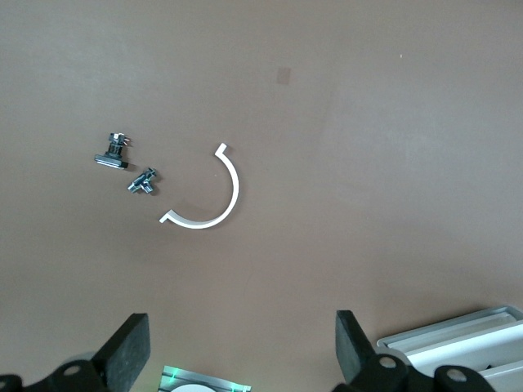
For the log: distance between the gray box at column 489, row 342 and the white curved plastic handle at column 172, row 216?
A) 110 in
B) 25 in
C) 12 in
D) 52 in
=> B
